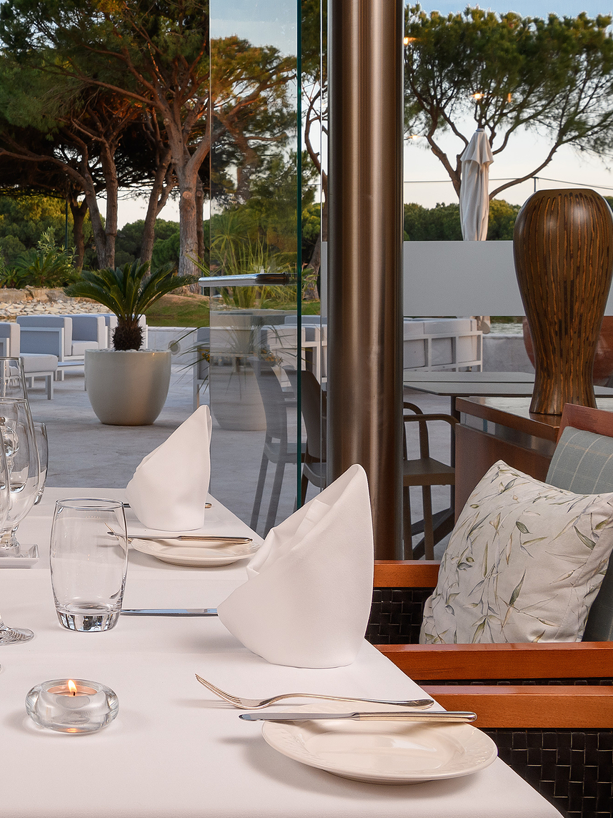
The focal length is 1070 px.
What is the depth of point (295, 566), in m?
0.884
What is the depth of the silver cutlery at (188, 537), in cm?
129.4
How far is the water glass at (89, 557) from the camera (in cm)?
89.1
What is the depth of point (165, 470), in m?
1.393
